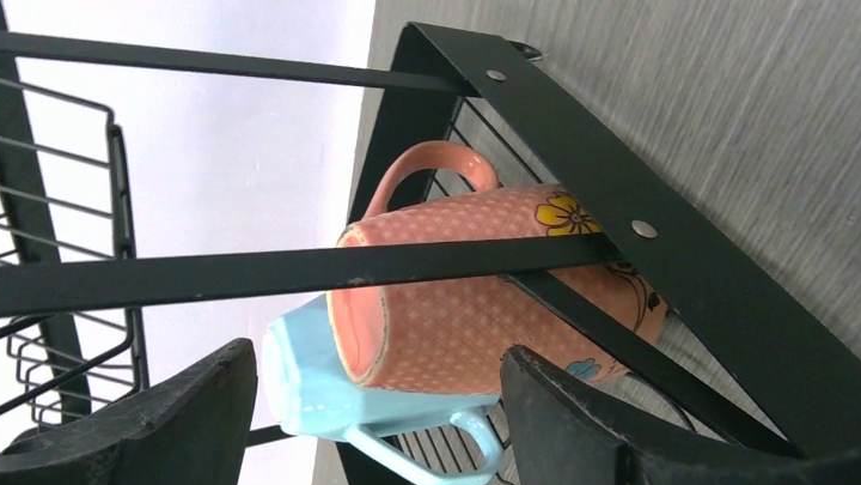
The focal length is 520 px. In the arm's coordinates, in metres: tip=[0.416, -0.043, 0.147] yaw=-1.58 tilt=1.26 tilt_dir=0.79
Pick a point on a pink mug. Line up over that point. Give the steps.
Pink mug: pixel (425, 334)
Where the gripper would land: (411, 352)
Gap right in the image ≈ 0.002 m
Gap up in the image ≈ 0.006 m
Image right, in the arm's axes = (cos(yaw), sin(yaw)) = (cos(-1.58), sin(-1.58)) = (-0.009, -1.000)
Image up, in the arm's axes = (-sin(yaw), cos(yaw)) = (1.000, -0.009)
Move = gap right * image right + gap up * image up = 0.002 * (-0.009, -1.000) + 0.006 * (1.000, -0.009) = (0.006, -0.002) m
Target = tip + move = (0.416, -0.043) + (0.006, -0.002) = (0.422, -0.045) m
Length of the move = sqrt(0.006^2 + (-0.002)^2) = 0.006 m
Lined up to begin with (within 0.02 m)? 0.006 < 0.02, so yes
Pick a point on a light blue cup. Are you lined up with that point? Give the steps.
Light blue cup: pixel (322, 406)
Where the gripper would land: (411, 352)
Gap right in the image ≈ -0.084 m
Gap up in the image ≈ -0.045 m
Image right, in the arm's axes = (cos(yaw), sin(yaw)) = (cos(-1.58), sin(-1.58)) = (-0.009, -1.000)
Image up, in the arm's axes = (-sin(yaw), cos(yaw)) = (1.000, -0.009)
Move = gap right * image right + gap up * image up = -0.084 * (-0.009, -1.000) + (-0.045) * (1.000, -0.009) = (-0.044, 0.084) m
Target = tip + move = (0.416, -0.043) + (-0.044, 0.084) = (0.372, 0.041) m
Length of the move = sqrt((-0.044)^2 + 0.084^2) = 0.095 m
Lined up (within 0.02 m)? 0.095 >= 0.02, so no
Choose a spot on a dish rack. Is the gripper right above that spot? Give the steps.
Dish rack: pixel (470, 95)
Where the gripper would land: (411, 352)
Gap right in the image ≈ -0.049 m (measured in the arm's xy plane; from this camera angle, the point appears right of the landing spot)
Gap up in the image ≈ 0.089 m
Image right, in the arm's axes = (cos(yaw), sin(yaw)) = (cos(-1.58), sin(-1.58)) = (-0.009, -1.000)
Image up, in the arm's axes = (-sin(yaw), cos(yaw)) = (1.000, -0.009)
Move = gap right * image right + gap up * image up = -0.049 * (-0.009, -1.000) + 0.089 * (1.000, -0.009) = (0.089, 0.048) m
Target = tip + move = (0.416, -0.043) + (0.089, 0.048) = (0.505, 0.005) m
Length of the move = sqrt(0.089^2 + 0.048^2) = 0.101 m
Lined up (within 0.02 m)? 0.101 >= 0.02, so no
